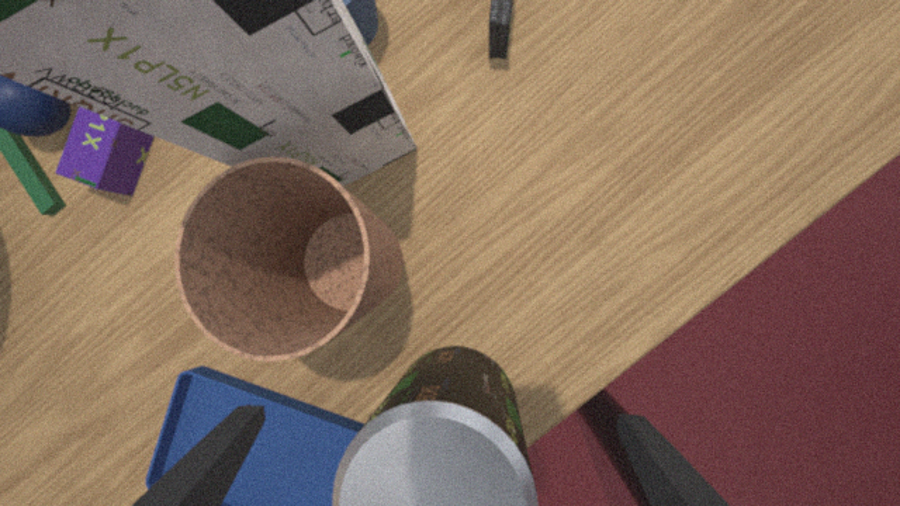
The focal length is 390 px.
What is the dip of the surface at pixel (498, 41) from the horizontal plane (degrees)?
90 degrees
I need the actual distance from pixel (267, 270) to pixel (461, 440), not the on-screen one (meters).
0.141 m
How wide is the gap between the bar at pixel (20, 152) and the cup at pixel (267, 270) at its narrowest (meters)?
0.179 m
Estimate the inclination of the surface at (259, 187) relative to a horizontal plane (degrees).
85 degrees
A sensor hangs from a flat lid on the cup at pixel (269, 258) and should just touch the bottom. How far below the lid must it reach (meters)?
0.093 m
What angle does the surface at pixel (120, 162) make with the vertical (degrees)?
0 degrees
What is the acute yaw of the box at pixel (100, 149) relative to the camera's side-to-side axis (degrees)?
70 degrees
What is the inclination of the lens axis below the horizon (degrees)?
84 degrees
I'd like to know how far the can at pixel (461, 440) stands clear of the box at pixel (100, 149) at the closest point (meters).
0.223 m
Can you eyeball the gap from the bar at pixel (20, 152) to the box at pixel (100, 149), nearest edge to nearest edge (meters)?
0.027 m
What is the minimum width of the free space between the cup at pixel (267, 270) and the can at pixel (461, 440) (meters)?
0.033 m
